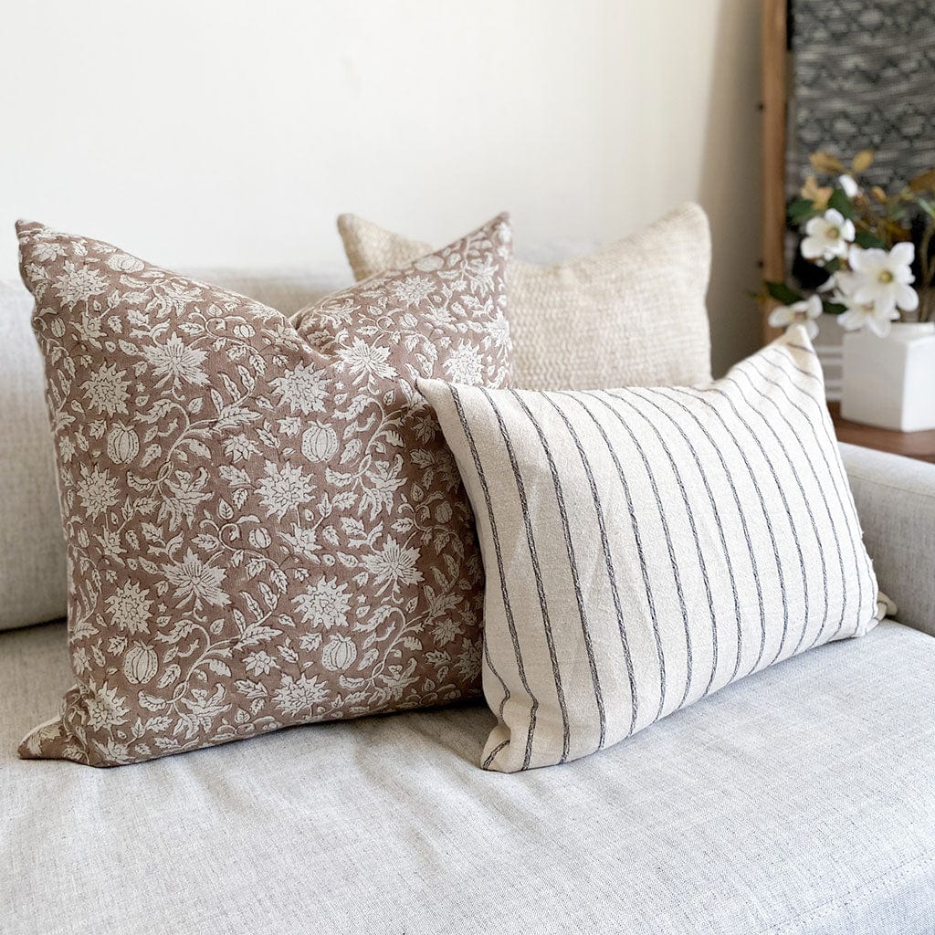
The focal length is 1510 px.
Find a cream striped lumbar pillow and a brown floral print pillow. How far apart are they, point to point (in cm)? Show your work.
Cream striped lumbar pillow: at (651, 547), depth ≈ 148.5 cm
Brown floral print pillow: at (257, 497), depth ≈ 146.2 cm
Difference across the image ≈ 38.8 cm
Depth difference = 148.5 − 146.2 = 2.3 cm
Total distance = √(difference across the image² + depth difference²) = √(38.8² + 2.3²) = 38.9 cm
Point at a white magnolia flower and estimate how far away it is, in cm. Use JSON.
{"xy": [884, 278], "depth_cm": 214.3}
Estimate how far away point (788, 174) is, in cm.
255.2
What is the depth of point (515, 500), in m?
1.476
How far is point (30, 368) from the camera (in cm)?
174.0
